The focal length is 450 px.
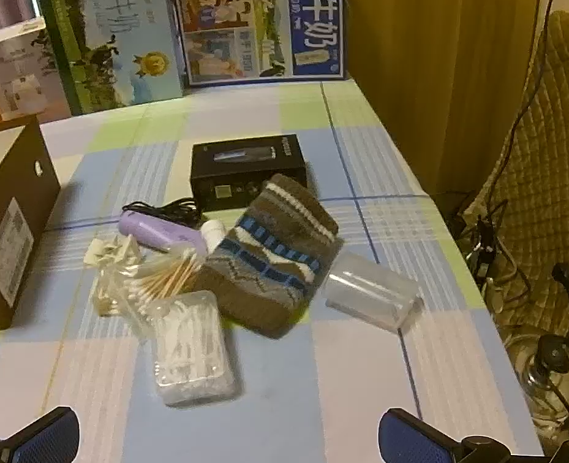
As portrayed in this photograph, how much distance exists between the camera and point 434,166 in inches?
42.10

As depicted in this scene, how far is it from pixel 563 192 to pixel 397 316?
61.4cm

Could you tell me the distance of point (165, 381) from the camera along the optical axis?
0.315m

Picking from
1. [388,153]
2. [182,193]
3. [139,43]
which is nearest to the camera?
[182,193]

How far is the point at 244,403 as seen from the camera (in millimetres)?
324

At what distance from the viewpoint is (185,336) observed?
1.119 ft

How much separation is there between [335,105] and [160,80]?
0.293m

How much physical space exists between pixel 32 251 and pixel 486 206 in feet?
3.058

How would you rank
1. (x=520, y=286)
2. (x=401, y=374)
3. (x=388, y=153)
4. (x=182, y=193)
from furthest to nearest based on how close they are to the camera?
1. (x=520, y=286)
2. (x=388, y=153)
3. (x=182, y=193)
4. (x=401, y=374)

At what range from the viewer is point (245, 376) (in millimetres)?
345

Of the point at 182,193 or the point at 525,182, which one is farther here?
the point at 525,182

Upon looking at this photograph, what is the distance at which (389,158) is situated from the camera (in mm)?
592

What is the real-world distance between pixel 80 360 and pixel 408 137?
0.865 meters

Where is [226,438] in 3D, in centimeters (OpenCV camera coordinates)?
(-3.9, 14.7, 30.1)

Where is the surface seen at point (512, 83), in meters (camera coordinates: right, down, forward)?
(0.539, -0.362, 0.946)

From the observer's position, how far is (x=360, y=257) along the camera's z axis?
1.339 ft

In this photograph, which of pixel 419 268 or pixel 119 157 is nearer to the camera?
pixel 419 268

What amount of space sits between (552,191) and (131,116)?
2.591 ft

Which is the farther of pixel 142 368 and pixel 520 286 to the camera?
pixel 520 286

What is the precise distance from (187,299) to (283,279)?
0.085m

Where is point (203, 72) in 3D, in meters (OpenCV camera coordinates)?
(-0.137, -0.285, 0.775)

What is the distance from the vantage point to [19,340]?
371mm

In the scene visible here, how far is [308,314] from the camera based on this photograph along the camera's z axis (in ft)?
1.292
